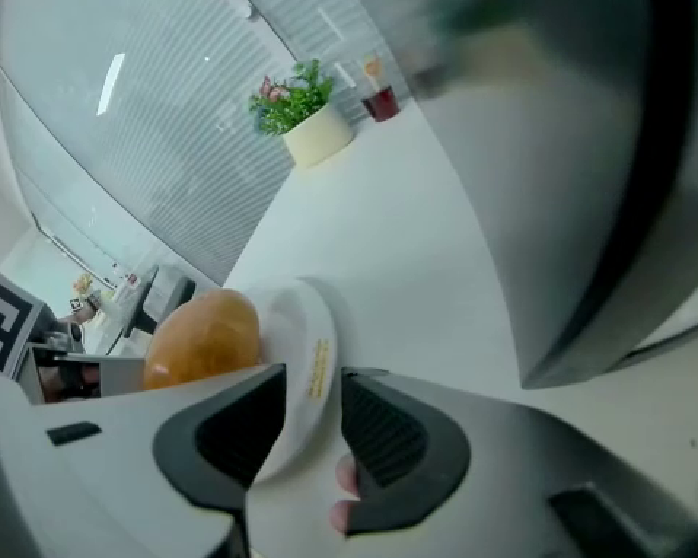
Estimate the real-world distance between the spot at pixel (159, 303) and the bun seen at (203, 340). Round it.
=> It comes to 200 cm.
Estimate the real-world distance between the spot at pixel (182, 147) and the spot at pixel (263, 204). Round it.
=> It comes to 33 cm.
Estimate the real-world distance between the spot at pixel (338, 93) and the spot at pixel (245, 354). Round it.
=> It comes to 46 cm.
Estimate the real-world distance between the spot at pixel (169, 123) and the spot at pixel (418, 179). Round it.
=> It comes to 73 cm.
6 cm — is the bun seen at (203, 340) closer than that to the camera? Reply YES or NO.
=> NO
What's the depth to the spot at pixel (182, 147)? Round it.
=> 49 cm.
